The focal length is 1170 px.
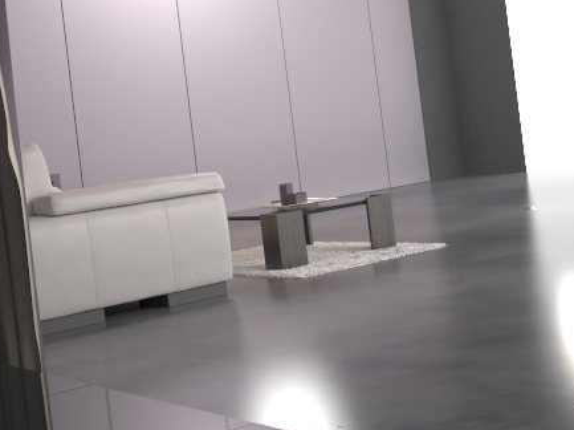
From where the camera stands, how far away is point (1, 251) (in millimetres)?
2774

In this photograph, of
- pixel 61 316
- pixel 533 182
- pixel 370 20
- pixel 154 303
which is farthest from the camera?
pixel 370 20

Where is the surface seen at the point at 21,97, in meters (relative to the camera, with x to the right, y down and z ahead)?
(-1.99, -0.90, 9.11)

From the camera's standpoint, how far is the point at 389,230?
6.05m

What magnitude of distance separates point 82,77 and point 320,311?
545cm

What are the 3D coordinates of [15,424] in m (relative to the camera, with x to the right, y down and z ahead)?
(-0.40, 0.30, 1.84)

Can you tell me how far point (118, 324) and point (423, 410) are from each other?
2.25 m

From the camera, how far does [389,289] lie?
4.69 m

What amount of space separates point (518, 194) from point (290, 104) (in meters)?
2.74

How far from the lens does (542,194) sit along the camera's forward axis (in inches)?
320

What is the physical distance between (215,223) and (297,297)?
0.56 metres

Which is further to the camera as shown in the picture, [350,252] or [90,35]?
[90,35]

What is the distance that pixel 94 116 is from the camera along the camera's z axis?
943cm

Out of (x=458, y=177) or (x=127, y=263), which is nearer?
(x=127, y=263)

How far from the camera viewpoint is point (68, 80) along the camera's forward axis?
9313 millimetres

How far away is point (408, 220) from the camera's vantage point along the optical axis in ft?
24.6

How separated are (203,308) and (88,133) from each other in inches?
188

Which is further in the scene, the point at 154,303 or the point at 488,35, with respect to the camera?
the point at 488,35

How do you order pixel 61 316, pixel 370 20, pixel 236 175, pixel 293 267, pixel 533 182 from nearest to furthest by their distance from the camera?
pixel 61 316 < pixel 293 267 < pixel 533 182 < pixel 236 175 < pixel 370 20

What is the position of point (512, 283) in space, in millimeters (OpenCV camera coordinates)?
(848, 259, 4412)

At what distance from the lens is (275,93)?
10.3m

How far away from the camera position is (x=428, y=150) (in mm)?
11323

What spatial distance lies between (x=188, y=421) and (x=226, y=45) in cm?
856
